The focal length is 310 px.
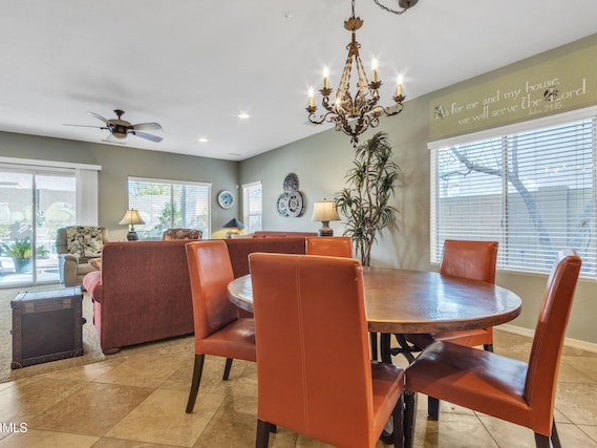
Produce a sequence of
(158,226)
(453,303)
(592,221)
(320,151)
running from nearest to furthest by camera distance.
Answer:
(453,303) < (592,221) < (320,151) < (158,226)

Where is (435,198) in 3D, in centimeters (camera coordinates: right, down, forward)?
(162, -30, 370)

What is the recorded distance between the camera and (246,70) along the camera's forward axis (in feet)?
10.3

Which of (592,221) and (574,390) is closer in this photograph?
(574,390)

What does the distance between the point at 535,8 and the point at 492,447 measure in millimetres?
2862

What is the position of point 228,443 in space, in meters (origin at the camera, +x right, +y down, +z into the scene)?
(-0.35, 1.07, 1.49)

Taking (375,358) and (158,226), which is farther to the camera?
(158,226)

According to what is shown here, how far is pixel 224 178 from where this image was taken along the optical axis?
7310 millimetres

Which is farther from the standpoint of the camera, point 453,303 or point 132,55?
point 132,55

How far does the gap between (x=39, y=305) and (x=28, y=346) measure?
0.31 meters

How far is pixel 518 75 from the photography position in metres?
3.03

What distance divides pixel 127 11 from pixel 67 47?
0.86 m

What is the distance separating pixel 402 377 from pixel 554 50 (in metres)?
3.25

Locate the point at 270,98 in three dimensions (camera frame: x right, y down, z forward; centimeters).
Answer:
(-36, -157, 384)

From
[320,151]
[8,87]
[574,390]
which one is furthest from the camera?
[320,151]

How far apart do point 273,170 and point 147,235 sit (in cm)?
298

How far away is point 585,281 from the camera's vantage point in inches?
105

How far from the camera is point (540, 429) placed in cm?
106

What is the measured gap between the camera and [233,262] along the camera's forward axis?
116 inches

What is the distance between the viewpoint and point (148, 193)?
634 cm

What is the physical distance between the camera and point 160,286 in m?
2.69

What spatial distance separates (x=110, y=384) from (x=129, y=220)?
4.02m

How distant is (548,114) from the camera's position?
9.39 feet
